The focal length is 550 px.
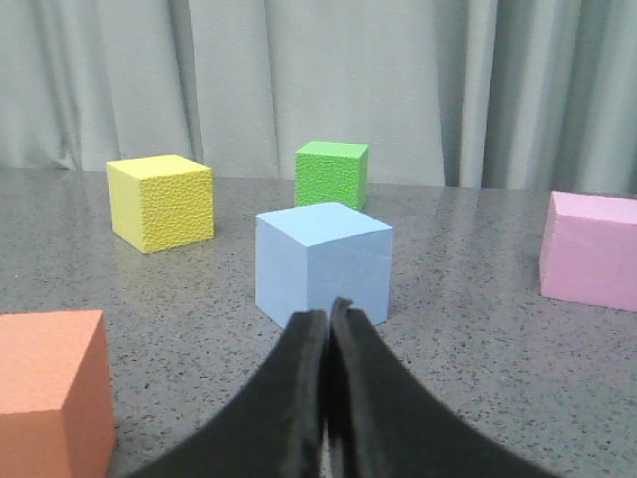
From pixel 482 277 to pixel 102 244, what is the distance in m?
0.293

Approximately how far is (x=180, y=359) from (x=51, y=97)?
1.554 ft

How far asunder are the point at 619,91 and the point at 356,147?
12.30 inches

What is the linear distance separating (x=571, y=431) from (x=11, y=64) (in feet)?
2.134

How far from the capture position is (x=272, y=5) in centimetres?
59.3

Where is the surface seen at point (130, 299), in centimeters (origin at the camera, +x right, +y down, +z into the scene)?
(-11.9, 3.8, 35.5)

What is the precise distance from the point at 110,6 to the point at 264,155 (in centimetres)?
22.5

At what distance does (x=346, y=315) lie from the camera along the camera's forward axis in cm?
11.9

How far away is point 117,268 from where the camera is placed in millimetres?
398

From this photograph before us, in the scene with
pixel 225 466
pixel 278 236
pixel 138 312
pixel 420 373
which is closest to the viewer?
pixel 225 466

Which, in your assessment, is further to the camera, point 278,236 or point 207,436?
point 278,236

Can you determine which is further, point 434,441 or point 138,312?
point 138,312

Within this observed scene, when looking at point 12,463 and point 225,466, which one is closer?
point 225,466

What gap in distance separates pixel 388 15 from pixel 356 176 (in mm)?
204

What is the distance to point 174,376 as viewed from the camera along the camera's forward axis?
28.0 cm

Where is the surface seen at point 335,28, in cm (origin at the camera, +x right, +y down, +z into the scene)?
(1.8, -23.0, 59.5)

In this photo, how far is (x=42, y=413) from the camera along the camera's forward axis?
160mm

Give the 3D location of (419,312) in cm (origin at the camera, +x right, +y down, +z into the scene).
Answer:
(6.4, 4.6, 34.9)

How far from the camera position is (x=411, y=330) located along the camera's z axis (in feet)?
1.077

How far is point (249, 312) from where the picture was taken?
0.344m

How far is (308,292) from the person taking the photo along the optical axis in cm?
29.5

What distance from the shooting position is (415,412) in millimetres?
78

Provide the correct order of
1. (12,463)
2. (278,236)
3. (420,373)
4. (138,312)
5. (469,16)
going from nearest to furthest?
(12,463)
(420,373)
(278,236)
(138,312)
(469,16)
